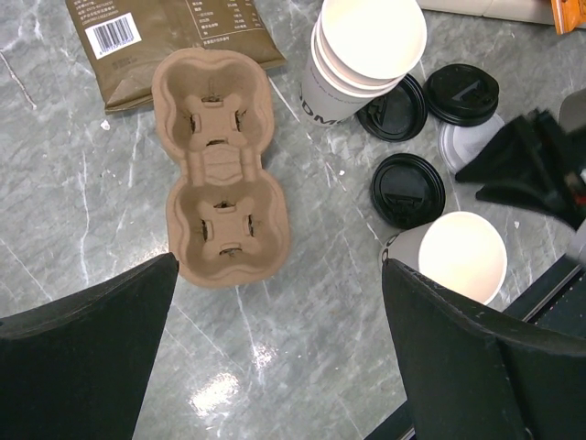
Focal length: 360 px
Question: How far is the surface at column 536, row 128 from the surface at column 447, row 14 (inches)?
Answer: ~10 in

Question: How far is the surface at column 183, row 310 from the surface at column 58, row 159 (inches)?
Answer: ~8 in

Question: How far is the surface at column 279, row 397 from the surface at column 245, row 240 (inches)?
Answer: ~7 in

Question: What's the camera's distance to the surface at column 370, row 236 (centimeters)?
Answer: ~42 cm

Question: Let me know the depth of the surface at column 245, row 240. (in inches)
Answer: ~14 in

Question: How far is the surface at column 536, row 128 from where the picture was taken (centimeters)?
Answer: ~31 cm

